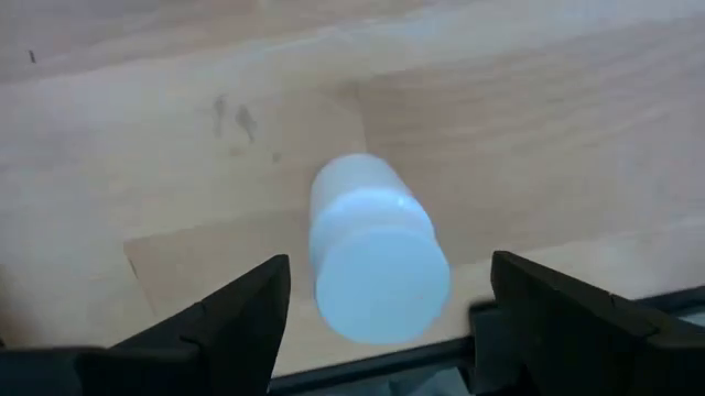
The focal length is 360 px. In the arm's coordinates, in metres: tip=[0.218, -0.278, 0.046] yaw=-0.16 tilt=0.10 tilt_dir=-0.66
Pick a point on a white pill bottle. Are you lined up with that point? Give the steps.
White pill bottle: at (375, 253)
Going straight down, the gripper lands at: (388, 263)
Gap right in the picture ≈ -0.006 m
Gap up in the picture ≈ 0.013 m
Picture right, in the arm's axes = (cos(yaw), sin(yaw)) = (cos(-0.16), sin(-0.16)) = (0.987, -0.159)
Picture up, in the arm's axes = (-sin(yaw), cos(yaw)) = (0.159, 0.987)
Move = gap right × picture right + gap up × picture up = -0.006 × (0.987, -0.159) + 0.013 × (0.159, 0.987) = (-0.004, 0.014) m
Goal = tip + move = (0.218, -0.278) + (-0.004, 0.014) = (0.214, -0.264) m
Distance to move = √((-0.004)² + 0.014²) = 0.015 m
Lined up (within 0.02 m)? 0.015 < 0.02, so yes
